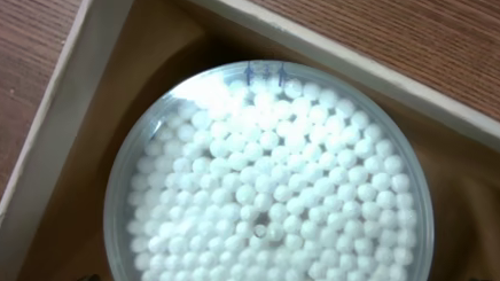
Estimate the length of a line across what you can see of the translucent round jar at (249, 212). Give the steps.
Physical size: about 7.8 cm
Opposite edges: (104, 211), (430, 214)
Size in pixels = sqrt((430 - 104)^2 + (214 - 211)^2) = 326 px
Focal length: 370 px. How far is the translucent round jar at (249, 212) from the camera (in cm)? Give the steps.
Depth = focal length * physical size / size in pixels = 370 * 7.8 / 326 = 8.9 cm
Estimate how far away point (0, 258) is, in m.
0.077
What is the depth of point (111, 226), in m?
0.092
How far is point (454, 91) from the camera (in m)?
0.160
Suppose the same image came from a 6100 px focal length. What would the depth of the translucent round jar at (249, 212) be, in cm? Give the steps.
Depth = focal length * physical size / size in pixels = 6100 * 7.8 / 326 = 146.0 cm
